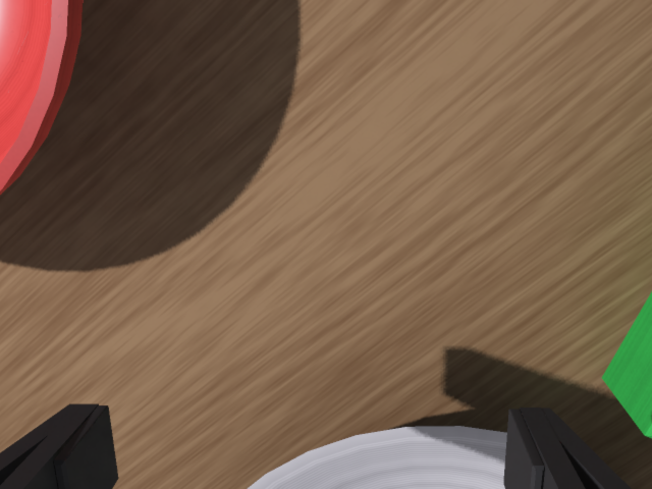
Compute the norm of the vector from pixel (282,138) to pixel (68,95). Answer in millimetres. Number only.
56
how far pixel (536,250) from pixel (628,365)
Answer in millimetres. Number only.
39
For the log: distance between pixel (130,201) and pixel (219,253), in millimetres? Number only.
27
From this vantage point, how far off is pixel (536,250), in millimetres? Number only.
157
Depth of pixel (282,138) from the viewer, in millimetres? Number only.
155
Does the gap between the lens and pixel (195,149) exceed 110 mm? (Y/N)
Y
